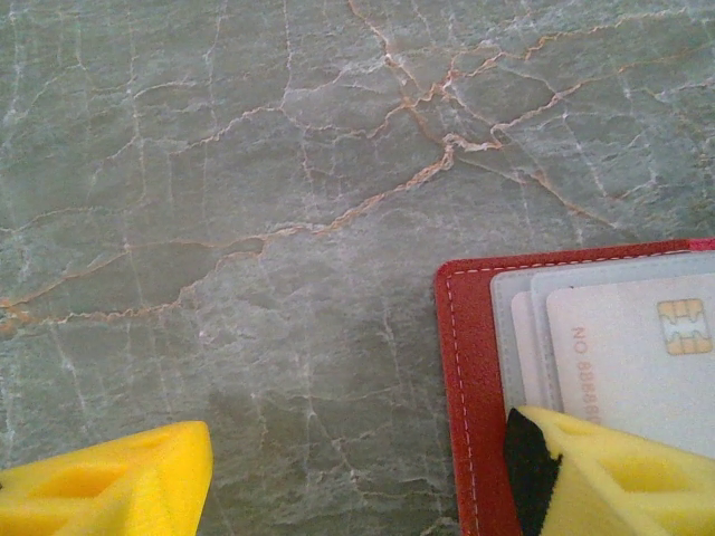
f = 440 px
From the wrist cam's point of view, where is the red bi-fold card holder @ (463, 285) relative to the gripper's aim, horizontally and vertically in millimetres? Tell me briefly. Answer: Roughly 25 millimeters right and 23 millimeters up.
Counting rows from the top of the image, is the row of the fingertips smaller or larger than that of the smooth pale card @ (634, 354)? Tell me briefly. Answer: The row number is larger for the fingertips.
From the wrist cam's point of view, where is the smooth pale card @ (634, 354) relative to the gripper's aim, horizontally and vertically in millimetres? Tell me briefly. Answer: Roughly 58 millimeters right and 16 millimeters up.
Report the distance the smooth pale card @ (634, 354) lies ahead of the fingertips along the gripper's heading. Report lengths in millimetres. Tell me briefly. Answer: Roughly 6 millimeters ahead of the tips.
